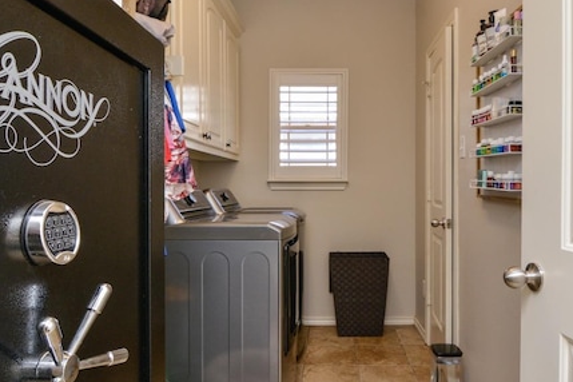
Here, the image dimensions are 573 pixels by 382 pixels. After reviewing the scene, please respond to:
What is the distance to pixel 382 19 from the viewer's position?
3657mm

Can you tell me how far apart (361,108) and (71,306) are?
333cm

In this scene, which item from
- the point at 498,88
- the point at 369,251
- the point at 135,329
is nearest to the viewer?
the point at 135,329

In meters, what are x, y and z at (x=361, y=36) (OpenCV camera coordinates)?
(0.63, -1.27, 3.67)

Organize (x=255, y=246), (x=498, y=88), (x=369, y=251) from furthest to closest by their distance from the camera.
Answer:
1. (x=369, y=251)
2. (x=255, y=246)
3. (x=498, y=88)

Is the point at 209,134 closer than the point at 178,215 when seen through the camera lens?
No

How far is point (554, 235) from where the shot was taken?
826 mm

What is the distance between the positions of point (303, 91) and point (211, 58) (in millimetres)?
1029

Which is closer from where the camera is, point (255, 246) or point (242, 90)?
point (255, 246)

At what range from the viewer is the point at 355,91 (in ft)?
12.1

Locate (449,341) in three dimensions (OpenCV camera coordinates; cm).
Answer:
(92, 85, 234)

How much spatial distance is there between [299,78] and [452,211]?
183cm

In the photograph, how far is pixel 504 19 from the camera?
61.6 inches

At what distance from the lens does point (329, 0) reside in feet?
12.1

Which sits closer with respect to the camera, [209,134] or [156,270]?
[156,270]

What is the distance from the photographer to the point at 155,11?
183 centimetres

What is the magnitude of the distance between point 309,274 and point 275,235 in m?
1.69

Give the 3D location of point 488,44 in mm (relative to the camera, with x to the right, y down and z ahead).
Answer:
(790, -571, 1667)

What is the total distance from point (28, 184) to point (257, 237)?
1.57m

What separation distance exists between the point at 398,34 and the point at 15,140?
360 cm

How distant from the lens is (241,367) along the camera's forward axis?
202cm

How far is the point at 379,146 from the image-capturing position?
3.64 metres

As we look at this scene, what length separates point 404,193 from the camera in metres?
3.61
